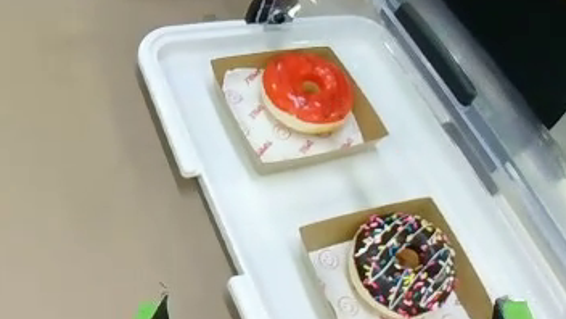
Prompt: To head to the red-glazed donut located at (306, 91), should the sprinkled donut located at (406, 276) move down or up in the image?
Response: Up

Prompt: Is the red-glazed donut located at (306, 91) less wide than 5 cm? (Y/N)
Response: N

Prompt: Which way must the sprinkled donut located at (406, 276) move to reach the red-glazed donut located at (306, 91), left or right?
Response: Left

